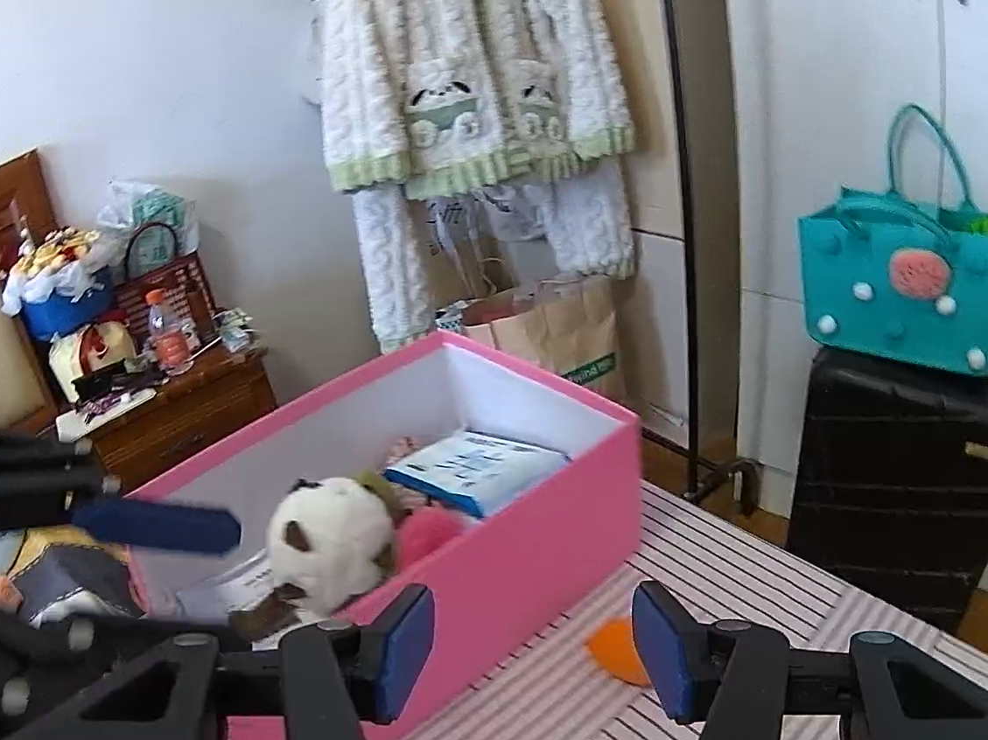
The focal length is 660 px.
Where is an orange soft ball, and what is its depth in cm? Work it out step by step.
Pixel: (610, 645)
Opposite edges: (606, 622), (624, 682)
Apparent size = √((624 - 606)² + (682 - 622)²) = 63 px
Physical size ≈ 3.7 cm
Distance from the camera = focal length × physical size / apparent size = 660 × 3.7 / 63 = 38.8 cm
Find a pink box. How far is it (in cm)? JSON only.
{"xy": [528, 562], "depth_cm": 36.4}
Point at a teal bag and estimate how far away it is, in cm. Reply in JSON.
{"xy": [901, 278], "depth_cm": 73.3}
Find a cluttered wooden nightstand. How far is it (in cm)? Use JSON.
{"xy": [197, 408], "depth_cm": 117.8}
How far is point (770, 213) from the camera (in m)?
1.014
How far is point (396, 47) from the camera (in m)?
0.891
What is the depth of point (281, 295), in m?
1.580
